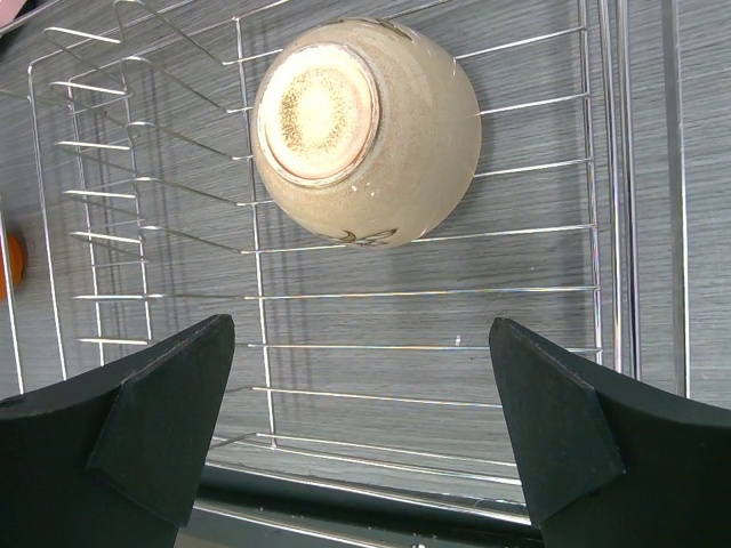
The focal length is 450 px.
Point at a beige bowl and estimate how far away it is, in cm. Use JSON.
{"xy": [367, 139], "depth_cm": 17.9}
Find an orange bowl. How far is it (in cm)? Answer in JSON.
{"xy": [16, 251], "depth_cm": 42.8}
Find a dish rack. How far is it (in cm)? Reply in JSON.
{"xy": [361, 383], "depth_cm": 29.3}
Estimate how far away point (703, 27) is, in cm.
20.3
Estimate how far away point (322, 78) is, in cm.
18.6
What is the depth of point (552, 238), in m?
0.24
